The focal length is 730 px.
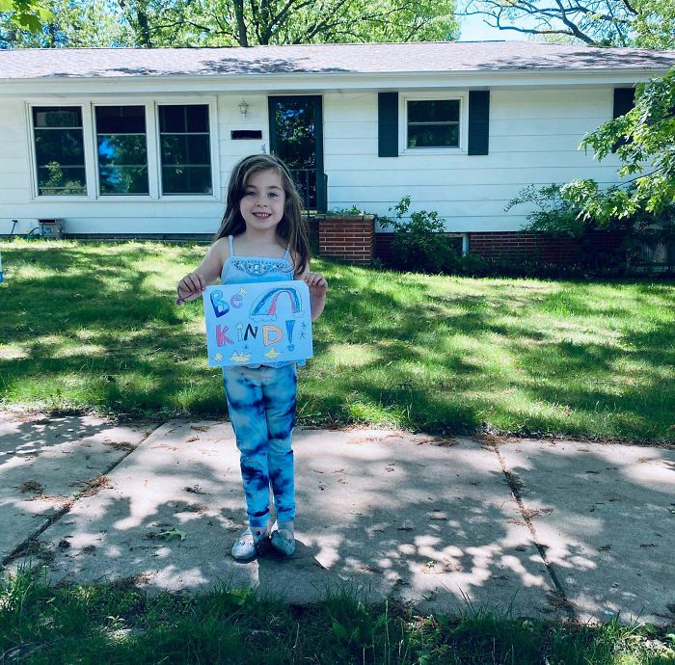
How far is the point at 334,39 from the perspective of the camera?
29047mm

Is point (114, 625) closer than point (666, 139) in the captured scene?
Yes

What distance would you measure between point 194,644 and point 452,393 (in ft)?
10.8

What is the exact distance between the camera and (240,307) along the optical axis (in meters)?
2.96

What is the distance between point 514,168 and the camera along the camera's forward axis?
13.2 metres

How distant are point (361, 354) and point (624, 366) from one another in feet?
7.33

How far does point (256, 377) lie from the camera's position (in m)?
3.01

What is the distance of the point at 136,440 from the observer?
4.38m

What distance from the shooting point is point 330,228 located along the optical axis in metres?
11.7

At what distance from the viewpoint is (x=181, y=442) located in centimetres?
436

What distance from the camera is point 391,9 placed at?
29.0 m

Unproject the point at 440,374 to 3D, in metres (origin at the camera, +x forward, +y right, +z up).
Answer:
(5.81, 0.82, -0.34)

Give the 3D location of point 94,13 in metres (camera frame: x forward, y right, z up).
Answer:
(29.86, -9.96, 13.09)

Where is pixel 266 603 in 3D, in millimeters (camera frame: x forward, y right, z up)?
(2619, -255, -978)

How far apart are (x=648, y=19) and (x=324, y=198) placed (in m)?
19.0

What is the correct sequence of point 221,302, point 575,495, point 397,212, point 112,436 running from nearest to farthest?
point 221,302
point 575,495
point 112,436
point 397,212

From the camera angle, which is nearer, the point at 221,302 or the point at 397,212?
the point at 221,302

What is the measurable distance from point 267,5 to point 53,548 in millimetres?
27094

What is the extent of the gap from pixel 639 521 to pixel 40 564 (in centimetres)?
263

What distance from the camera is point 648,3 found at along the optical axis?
76.3 feet

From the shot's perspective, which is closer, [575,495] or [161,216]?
[575,495]

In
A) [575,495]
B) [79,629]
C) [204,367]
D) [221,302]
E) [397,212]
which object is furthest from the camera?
[397,212]

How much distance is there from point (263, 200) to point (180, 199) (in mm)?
11259
